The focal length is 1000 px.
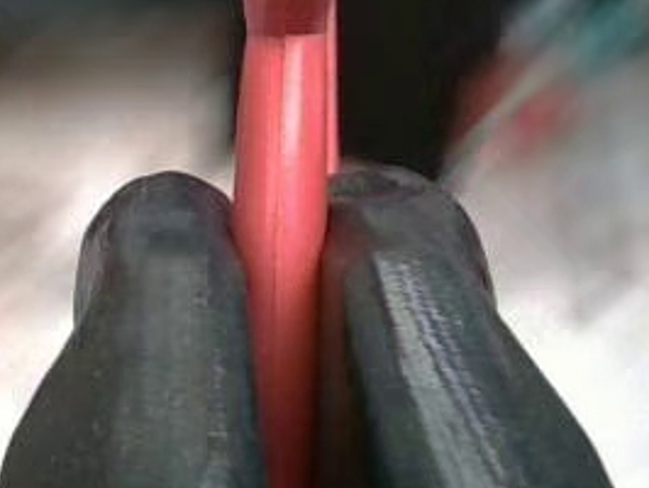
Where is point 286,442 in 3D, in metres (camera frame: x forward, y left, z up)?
(0.078, 0.003, -0.015)

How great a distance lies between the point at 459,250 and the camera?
81mm

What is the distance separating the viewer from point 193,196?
0.281ft

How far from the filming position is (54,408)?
2.55 inches

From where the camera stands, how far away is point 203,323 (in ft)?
0.228

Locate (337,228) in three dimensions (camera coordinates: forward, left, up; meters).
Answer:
(0.082, -0.001, 0.001)

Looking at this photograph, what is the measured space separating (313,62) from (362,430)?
34mm

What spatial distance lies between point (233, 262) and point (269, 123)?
0.013 m

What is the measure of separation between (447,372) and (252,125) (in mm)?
30

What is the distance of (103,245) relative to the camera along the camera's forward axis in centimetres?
8.2

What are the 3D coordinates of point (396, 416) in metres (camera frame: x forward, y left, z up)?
(0.065, -0.004, -0.011)

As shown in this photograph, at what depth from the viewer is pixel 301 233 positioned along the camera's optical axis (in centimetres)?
8.2

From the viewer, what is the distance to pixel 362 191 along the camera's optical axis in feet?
0.287

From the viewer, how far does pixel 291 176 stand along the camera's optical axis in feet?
0.272

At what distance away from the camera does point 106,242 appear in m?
0.082
